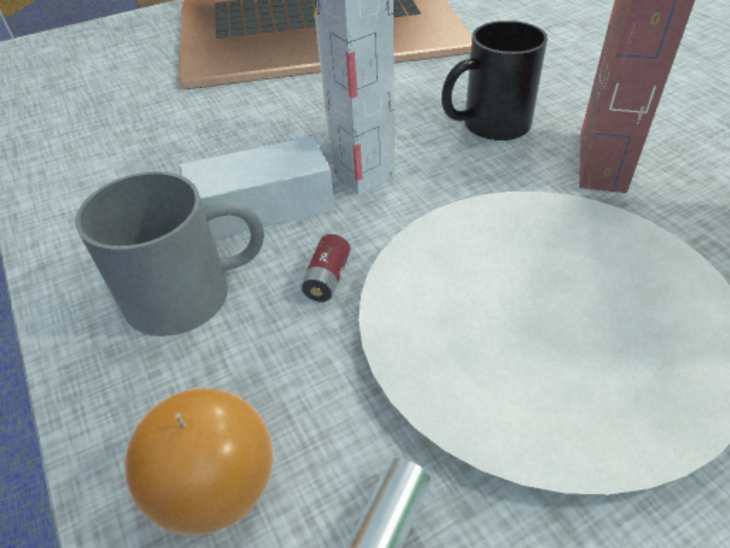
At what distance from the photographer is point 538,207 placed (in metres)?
0.493

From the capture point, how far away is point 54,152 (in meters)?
0.608

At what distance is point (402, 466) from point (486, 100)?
0.375 meters

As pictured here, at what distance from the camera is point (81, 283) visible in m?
0.475

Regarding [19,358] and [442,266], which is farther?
[19,358]

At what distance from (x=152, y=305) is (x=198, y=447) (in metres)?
0.149

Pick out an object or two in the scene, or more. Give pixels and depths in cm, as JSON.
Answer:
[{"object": "plate", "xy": [560, 342], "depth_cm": 40.5}, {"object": "laptop", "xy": [274, 17], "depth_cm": 78.3}, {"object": "mug", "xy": [168, 266], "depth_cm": 38.9}, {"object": "box", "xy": [264, 183], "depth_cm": 48.2}]

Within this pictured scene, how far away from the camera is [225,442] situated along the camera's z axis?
0.969ft

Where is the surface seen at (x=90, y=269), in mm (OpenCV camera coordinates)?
(-224, -4, 486)

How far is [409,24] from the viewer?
0.754 metres

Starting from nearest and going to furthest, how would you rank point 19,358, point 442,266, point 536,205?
point 442,266
point 536,205
point 19,358

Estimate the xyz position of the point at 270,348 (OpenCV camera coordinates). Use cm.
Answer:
(-6.7, 5.3, 41.9)

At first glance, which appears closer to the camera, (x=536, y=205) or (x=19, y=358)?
(x=536, y=205)

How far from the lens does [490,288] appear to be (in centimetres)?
44.4

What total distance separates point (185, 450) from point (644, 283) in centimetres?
34.3

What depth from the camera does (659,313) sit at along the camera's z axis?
1.373ft

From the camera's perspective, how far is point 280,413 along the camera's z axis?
38.1 cm

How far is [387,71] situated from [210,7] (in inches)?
17.95
